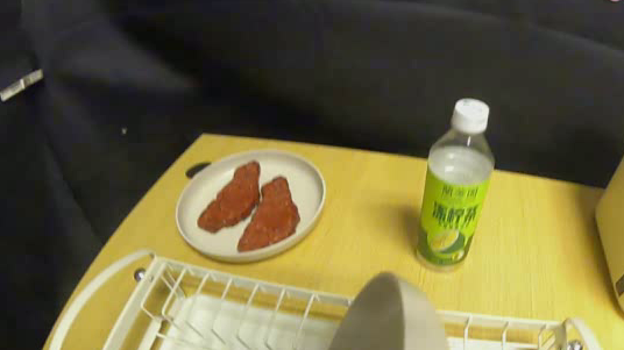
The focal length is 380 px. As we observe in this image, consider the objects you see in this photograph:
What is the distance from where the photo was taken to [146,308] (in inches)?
14.71

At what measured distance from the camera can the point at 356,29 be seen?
19.92 inches

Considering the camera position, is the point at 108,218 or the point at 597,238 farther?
the point at 108,218

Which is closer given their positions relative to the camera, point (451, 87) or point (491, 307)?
point (491, 307)

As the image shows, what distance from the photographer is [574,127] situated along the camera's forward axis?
49.7 cm

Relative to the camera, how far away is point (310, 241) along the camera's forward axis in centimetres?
45.1

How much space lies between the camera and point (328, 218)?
1.570 feet

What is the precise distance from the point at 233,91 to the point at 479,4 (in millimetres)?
410

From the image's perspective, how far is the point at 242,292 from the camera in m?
0.38

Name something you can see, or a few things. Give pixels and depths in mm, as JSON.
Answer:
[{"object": "light wooden table", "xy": [543, 255], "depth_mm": 383}]

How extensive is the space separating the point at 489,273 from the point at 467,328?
104 millimetres

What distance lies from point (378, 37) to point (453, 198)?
12.20 inches

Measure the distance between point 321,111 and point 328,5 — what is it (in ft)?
0.64

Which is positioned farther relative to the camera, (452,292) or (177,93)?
(177,93)

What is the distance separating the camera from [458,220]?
33.7 cm

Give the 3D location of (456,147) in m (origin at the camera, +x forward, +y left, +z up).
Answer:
(0.311, -0.122, 0.030)

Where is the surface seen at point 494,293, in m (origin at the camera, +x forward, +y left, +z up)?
(0.355, -0.190, -0.146)

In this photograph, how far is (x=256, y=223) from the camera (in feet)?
1.49
